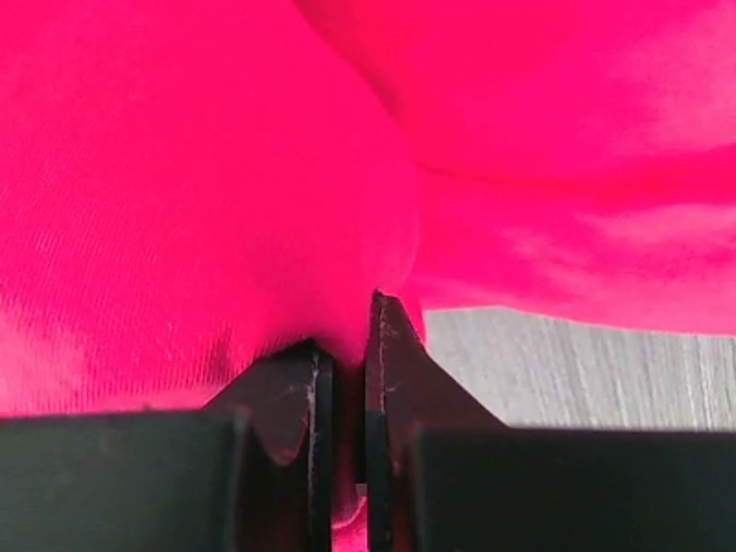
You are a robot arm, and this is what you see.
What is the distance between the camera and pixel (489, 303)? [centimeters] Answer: Roughly 26.5cm.
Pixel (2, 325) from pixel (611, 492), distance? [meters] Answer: Roughly 0.102m.
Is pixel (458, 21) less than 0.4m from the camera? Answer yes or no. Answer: Yes.
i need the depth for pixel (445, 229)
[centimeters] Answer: Roughly 24.8cm.
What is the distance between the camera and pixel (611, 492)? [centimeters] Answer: Roughly 3.3cm.
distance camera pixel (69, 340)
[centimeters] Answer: Roughly 10.8cm.
